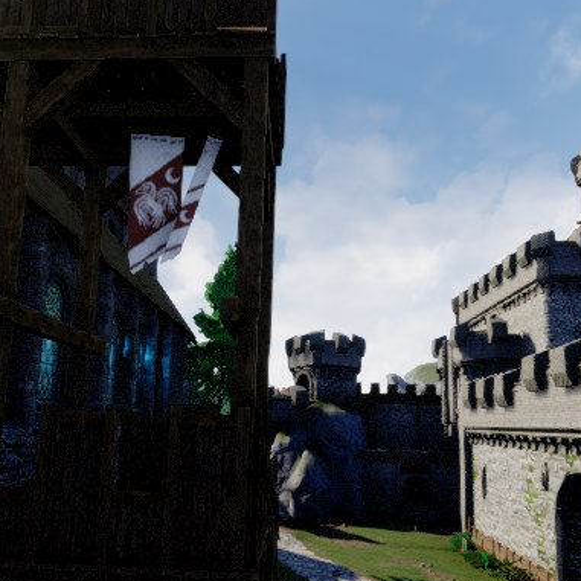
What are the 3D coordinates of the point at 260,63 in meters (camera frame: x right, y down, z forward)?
(-0.50, -3.44, 8.13)

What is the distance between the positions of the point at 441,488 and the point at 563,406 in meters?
23.3

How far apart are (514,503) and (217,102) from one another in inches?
1171

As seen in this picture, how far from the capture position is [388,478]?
43268 millimetres

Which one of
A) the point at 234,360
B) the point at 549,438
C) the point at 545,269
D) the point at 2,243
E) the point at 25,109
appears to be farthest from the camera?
the point at 545,269

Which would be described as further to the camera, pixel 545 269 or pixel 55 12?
pixel 545 269

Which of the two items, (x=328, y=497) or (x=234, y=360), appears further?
(x=328, y=497)

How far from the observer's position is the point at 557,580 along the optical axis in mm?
22769

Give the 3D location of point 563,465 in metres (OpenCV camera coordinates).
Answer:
(13.41, 8.75, 23.70)

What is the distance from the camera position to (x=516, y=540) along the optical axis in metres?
27.9

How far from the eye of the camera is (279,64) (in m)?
11.8

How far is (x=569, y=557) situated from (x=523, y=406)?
7.86m

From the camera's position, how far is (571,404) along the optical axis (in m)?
22.7

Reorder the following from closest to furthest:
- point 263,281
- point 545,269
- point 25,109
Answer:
point 25,109 < point 263,281 < point 545,269

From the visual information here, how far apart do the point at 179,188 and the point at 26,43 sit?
3371 mm

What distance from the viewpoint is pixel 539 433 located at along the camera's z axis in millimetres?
25494

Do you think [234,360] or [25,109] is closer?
[234,360]

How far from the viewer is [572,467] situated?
75.2ft

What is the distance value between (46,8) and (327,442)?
1612 inches

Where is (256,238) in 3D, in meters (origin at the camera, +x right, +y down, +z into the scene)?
(-0.51, -0.71, 7.36)

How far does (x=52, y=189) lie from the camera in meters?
16.6

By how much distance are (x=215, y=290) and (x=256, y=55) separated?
22890mm

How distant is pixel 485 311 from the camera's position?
168 feet
